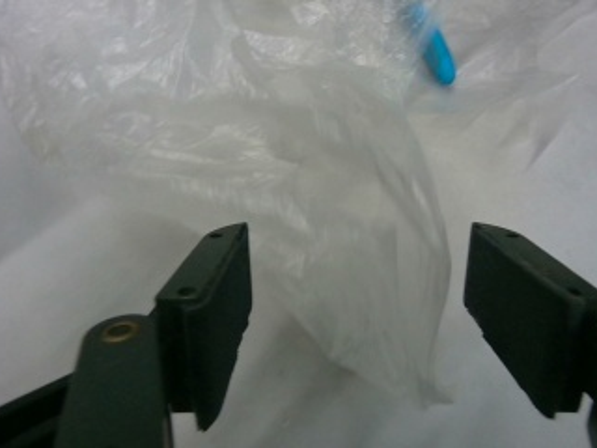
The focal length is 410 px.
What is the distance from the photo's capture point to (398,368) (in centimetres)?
12.7

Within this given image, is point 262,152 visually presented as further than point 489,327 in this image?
Yes

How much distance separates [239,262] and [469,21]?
0.626 feet

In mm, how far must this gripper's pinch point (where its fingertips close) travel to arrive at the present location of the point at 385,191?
50

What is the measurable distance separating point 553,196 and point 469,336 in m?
0.073

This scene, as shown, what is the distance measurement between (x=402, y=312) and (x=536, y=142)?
10.2cm

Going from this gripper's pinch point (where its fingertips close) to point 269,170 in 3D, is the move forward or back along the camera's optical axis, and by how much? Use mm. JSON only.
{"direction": "forward", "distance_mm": 49}

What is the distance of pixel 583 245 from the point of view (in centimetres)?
14.8

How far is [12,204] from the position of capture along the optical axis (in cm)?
15.4

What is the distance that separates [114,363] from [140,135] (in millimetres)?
128

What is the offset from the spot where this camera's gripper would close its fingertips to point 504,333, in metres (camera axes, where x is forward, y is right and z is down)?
(-0.030, 0.026, 0.016)

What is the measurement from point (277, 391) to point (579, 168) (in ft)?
0.502

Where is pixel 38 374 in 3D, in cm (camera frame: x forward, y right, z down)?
(12.7, -7.8, 4.5)

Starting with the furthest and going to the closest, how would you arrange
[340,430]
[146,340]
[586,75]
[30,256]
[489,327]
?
[586,75] > [30,256] > [340,430] > [489,327] > [146,340]

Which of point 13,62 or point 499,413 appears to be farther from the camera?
point 13,62

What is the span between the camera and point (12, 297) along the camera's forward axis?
0.138 m

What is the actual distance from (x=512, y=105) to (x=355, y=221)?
3.90 inches

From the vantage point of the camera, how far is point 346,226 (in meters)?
0.150

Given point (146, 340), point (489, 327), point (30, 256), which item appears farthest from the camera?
point (30, 256)

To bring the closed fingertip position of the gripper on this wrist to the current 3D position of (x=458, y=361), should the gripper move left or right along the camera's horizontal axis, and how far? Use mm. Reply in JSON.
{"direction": "right", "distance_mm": 34}

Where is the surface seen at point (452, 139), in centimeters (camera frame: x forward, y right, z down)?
(17.1, 6.7, -3.7)

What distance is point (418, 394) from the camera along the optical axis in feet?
0.405

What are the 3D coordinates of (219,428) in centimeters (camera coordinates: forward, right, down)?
(11.9, -2.3, 6.0)

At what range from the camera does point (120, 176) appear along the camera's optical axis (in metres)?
0.160

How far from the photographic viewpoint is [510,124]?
17.6cm

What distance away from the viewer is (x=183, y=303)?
0.229 feet

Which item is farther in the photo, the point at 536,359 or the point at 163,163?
the point at 163,163
